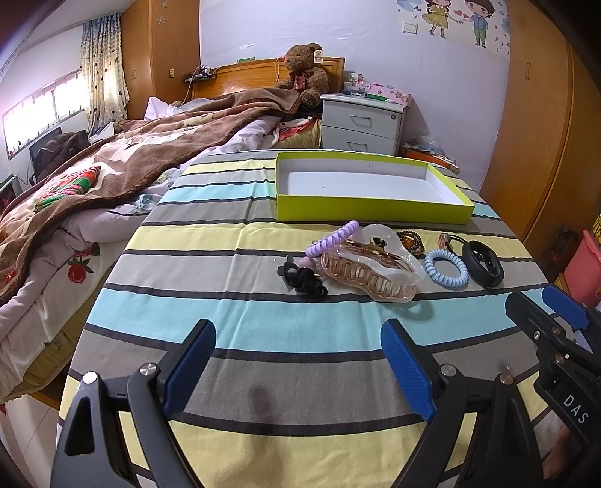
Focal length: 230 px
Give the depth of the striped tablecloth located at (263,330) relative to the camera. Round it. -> about 16 centimetres
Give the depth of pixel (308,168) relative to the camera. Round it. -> about 35 centimetres
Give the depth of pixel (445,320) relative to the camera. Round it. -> about 16 centimetres
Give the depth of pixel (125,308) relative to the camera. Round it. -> about 17 centimetres
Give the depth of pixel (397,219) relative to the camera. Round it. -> about 26 centimetres
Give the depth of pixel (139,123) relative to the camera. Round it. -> about 129 centimetres
